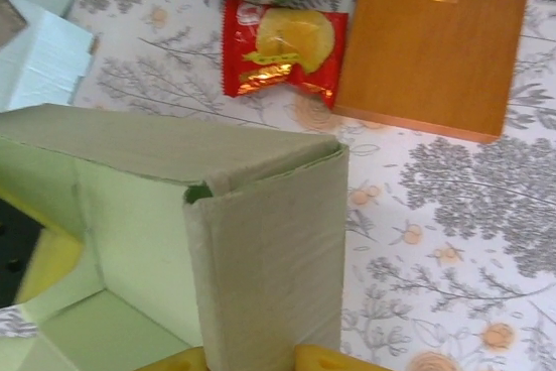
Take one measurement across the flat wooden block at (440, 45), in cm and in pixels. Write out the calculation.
Real size ≈ 12.0 cm
Endpoints: (349, 28), (515, 59)
Apparent size = √((515 − 349)² + (59 − 28)²) = 169 px
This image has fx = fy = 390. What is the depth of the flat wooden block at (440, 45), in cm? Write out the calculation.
Depth = focal length × real size / apparent size = 390 × 12.0 / 169 = 27.7 cm
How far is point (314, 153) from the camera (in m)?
0.083
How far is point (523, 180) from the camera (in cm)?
28.8
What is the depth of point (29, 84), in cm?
30.8
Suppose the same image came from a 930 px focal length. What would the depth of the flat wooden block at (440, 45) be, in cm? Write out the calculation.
Depth = focal length × real size / apparent size = 930 × 12.0 / 169 = 66.0 cm
